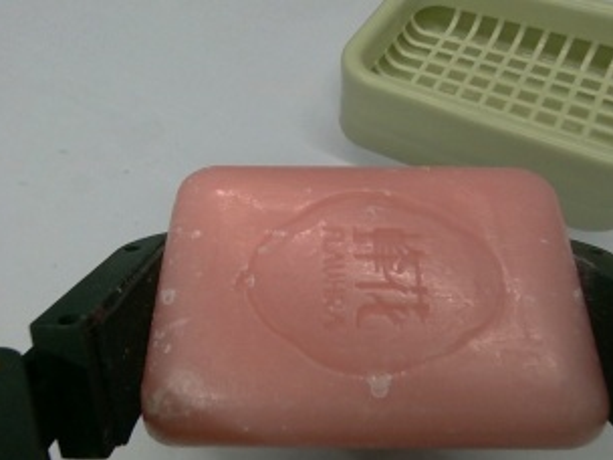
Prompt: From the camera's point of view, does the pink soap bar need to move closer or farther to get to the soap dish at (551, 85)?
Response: farther

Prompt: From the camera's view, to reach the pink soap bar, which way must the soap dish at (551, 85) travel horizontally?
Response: left

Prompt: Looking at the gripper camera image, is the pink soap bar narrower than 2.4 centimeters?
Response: nope

